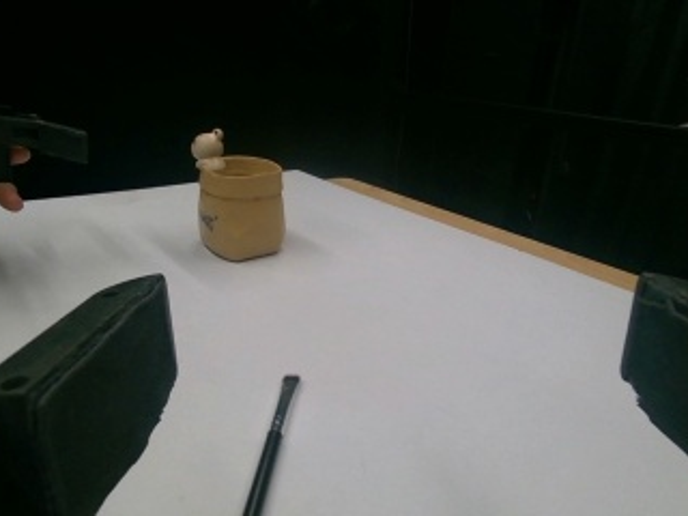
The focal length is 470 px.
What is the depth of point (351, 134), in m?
1.38
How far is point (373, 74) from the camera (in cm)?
134.8
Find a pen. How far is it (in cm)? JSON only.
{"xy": [289, 381], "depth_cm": 25.9}
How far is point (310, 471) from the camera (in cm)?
20.9
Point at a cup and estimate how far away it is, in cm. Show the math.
Position in the image: (241, 209)
Endpoints: (198, 208), (282, 208)
Apparent span = 282 - 198 = 84 px
Actual span: about 7.2 cm
Depth = focal length * actual span / apparent span = 470 * 7.2 / 84 = 40.3 cm
